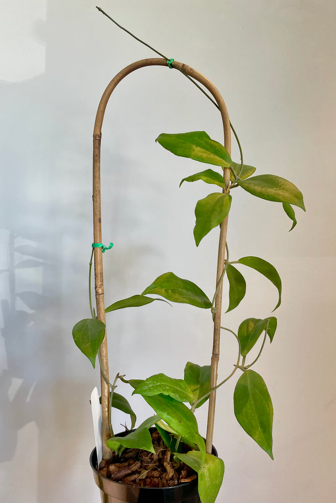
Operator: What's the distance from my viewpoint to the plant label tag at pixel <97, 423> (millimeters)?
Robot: Approximately 543 mm
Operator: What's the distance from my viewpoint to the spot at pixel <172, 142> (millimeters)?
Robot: Approximately 484 mm
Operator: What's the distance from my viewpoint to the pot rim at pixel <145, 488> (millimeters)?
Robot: Approximately 497 mm
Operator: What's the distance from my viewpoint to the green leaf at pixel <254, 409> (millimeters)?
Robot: Approximately 490 mm
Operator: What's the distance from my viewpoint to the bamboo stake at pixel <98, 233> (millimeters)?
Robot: Approximately 564 mm
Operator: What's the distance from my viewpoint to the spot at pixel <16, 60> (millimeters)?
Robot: Approximately 733 mm
